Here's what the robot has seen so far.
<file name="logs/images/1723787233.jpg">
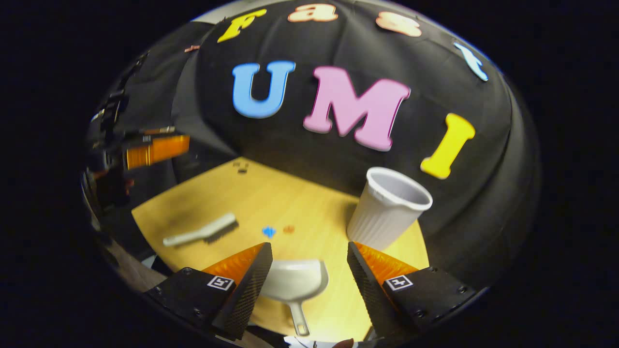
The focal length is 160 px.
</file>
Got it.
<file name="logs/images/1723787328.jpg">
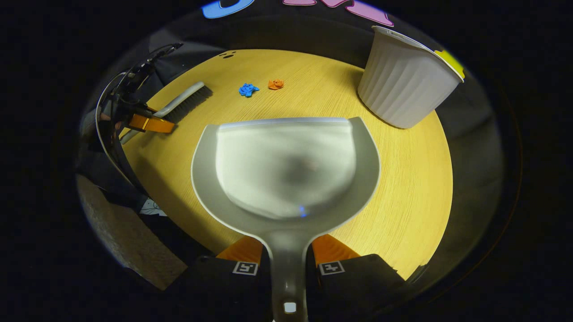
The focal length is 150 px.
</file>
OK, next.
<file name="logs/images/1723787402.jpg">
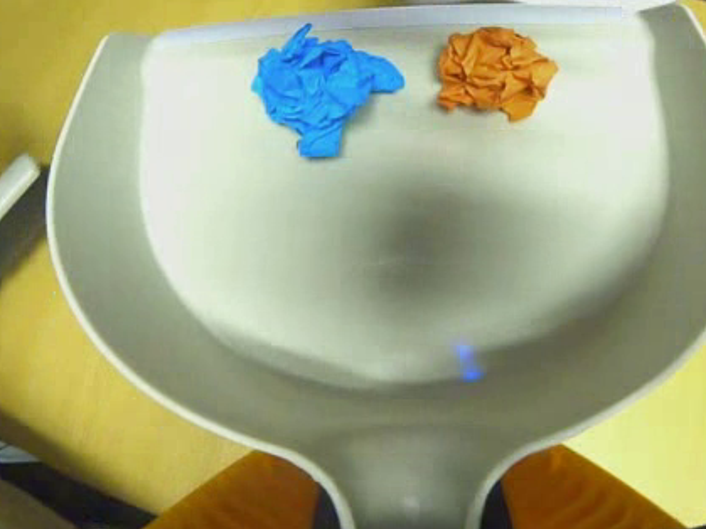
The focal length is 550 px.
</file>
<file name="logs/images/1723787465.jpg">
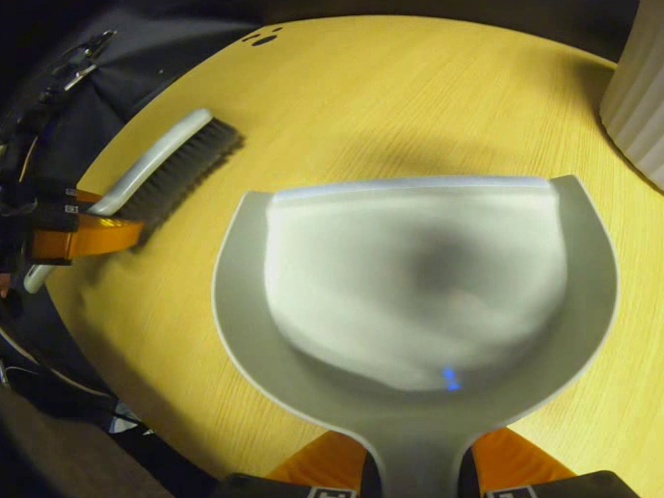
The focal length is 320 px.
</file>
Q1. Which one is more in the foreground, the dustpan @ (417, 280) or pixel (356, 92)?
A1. The closer one is the dustpan @ (417, 280).

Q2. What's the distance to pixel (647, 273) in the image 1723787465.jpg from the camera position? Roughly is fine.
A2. About 140 mm.

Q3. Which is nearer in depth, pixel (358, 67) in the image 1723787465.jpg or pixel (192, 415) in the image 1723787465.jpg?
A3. Pixel (192, 415) in the image 1723787465.jpg, I think.

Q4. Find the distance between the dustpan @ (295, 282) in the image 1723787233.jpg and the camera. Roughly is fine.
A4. Roughly 295 mm from the viewpoint.

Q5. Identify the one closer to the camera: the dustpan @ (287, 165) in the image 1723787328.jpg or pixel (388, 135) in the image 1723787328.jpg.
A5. Closer: the dustpan @ (287, 165) in the image 1723787328.jpg

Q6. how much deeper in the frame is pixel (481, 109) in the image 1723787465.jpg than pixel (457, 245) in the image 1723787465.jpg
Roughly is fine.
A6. About 76 mm further away.

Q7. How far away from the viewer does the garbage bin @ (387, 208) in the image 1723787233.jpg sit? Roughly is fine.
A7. Roughly 332 mm from the viewpoint.

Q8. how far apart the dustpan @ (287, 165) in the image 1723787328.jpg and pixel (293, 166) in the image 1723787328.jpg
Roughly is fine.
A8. Around 8 mm.

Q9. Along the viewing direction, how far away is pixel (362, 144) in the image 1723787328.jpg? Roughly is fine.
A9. It's about 160 mm away.

